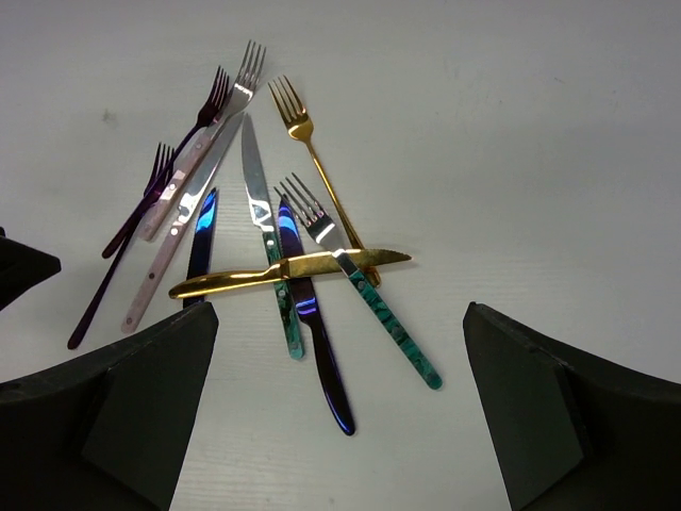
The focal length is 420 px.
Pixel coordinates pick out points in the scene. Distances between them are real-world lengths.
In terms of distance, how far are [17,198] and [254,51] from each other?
286mm

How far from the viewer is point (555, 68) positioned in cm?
36.8

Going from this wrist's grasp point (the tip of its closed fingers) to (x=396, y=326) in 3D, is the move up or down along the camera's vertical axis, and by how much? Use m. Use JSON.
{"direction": "down", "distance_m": 0.038}

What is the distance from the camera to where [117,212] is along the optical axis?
1.334 ft

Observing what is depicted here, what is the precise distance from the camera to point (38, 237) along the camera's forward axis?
1.360ft

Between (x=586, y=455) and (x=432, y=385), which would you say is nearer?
(x=586, y=455)

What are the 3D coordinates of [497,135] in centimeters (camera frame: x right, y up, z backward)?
(14.1, 10.4, -36.6)

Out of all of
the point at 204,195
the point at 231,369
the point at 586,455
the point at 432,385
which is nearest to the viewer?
the point at 586,455

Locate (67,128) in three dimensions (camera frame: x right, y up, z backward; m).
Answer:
(-0.280, 0.130, -0.430)

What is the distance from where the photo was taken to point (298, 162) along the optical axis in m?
0.388

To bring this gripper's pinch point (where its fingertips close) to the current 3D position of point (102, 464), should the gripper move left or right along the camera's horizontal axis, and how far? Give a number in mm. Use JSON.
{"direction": "left", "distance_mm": 46}

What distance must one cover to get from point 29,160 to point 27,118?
0.048m

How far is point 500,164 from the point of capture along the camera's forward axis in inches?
14.24

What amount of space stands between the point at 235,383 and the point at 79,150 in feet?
0.939

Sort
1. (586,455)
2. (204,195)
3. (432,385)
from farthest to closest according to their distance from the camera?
(204,195)
(432,385)
(586,455)

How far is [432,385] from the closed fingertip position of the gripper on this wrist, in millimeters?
220

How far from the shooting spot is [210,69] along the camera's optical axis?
41.7 centimetres

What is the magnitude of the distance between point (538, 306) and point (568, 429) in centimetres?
28.6

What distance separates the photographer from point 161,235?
1.299ft

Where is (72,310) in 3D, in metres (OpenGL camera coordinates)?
(-0.252, -0.054, -0.397)

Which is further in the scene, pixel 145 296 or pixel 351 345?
pixel 145 296

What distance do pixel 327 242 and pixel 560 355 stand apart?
287 millimetres

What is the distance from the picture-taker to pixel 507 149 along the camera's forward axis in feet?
1.191

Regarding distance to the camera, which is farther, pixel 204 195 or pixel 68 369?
pixel 204 195

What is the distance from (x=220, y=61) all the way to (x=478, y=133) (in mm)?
260

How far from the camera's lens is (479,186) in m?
0.361

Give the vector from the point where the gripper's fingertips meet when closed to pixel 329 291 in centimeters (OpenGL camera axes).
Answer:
(-0.6, -1.2, -21.6)
